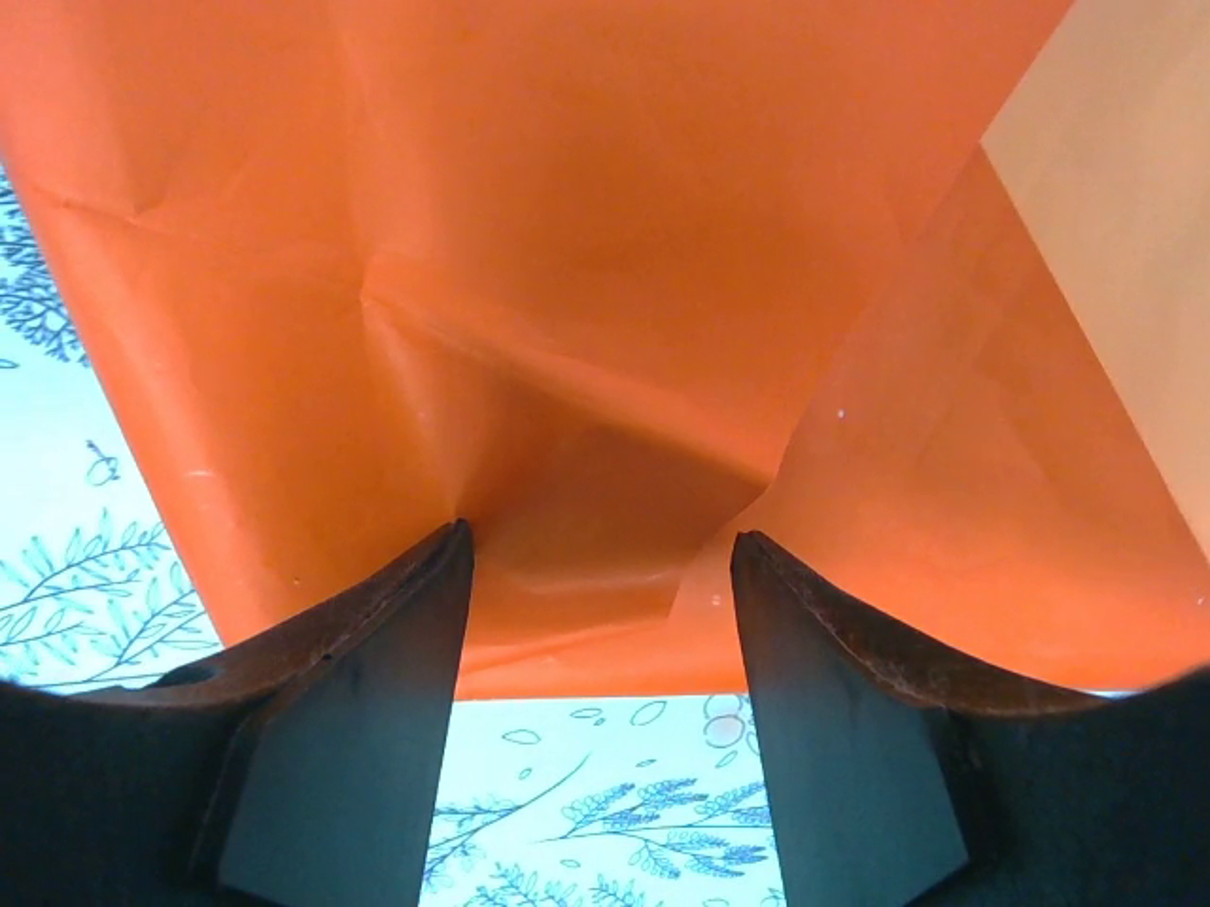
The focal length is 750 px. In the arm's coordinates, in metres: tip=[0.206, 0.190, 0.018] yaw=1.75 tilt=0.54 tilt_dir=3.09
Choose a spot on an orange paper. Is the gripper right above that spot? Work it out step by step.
Orange paper: at (624, 284)
Going straight down, the gripper lands at: (595, 529)
Gap right in the picture ~ 0.006 m
Gap up in the picture ~ 0.051 m
Picture right, in the arm's axes = (cos(yaw), sin(yaw)) = (cos(1.75), sin(1.75)) = (-0.178, 0.984)
Picture up, in the arm's axes = (-sin(yaw), cos(yaw)) = (-0.984, -0.178)
Move = gap right * picture right + gap up * picture up = 0.006 * (-0.178, 0.984) + 0.051 * (-0.984, -0.178) = (-0.051, -0.003) m
Goal = tip + move = (0.206, 0.190) + (-0.051, -0.003) = (0.155, 0.187) m
Length of the move = sqrt((-0.051)**2 + (-0.003)**2) = 0.051 m
Lined up (within 0.02 m)? 0.051 >= 0.02, so no
